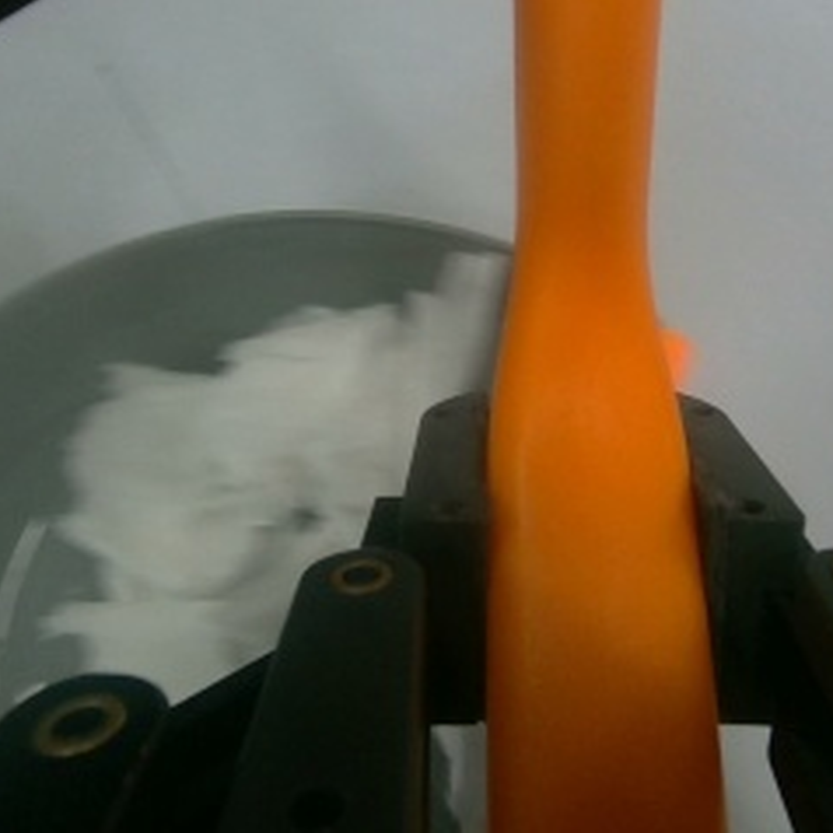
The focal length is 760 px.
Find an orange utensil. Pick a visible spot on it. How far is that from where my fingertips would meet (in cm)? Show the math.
Where the fingertips would meet: pixel (559, 456), depth ≈ 11.2 cm
Orange utensil: pixel (600, 701), depth ≈ 6.9 cm
Forward = object depth − fingertip depth = 6.9 − 11.2 = -4.3 cm
Right of the fingertips ≈ 0.0 cm
Down from the fingertips ≈ 2.0 cm
Total distance = √(forward² + right² + down²) = √((-4.3)² + 0.0² + 2.0²) = 4.7 cm
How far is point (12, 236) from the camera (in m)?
0.216
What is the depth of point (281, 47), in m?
0.225
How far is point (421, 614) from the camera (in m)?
0.067
